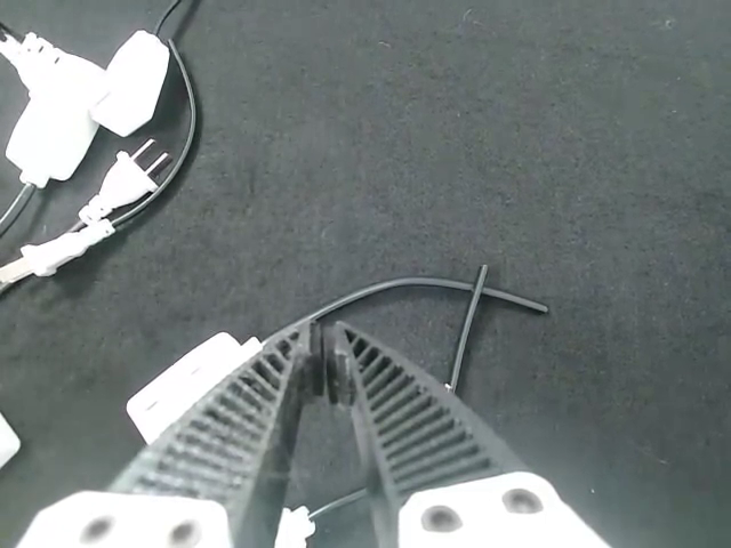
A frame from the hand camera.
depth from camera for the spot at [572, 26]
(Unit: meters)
About 0.266 m
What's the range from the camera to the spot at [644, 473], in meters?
About 0.194 m
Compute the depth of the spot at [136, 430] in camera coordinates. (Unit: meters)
About 0.221 m
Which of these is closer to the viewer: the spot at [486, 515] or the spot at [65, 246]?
The spot at [486, 515]
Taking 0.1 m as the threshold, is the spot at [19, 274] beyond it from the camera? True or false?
True
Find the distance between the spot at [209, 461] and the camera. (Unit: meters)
About 0.087 m
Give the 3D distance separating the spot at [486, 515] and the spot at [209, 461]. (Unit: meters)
About 0.045 m
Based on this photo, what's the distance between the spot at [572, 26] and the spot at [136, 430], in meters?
About 0.283 m
